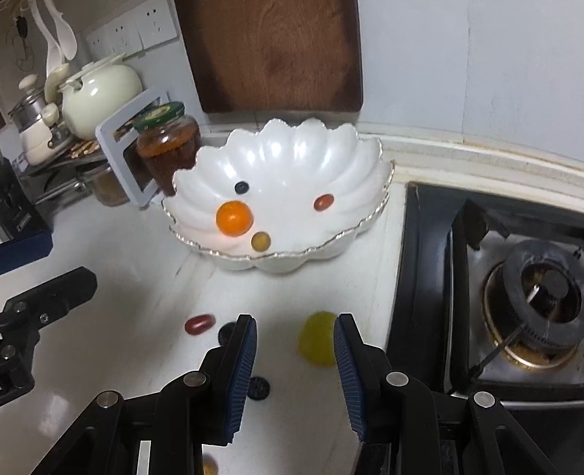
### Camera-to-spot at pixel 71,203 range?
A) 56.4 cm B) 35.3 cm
A

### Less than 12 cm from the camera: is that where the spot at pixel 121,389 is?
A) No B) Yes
A

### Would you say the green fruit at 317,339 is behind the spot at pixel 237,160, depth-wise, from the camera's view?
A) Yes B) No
B

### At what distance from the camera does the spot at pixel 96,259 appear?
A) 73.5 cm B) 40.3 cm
B

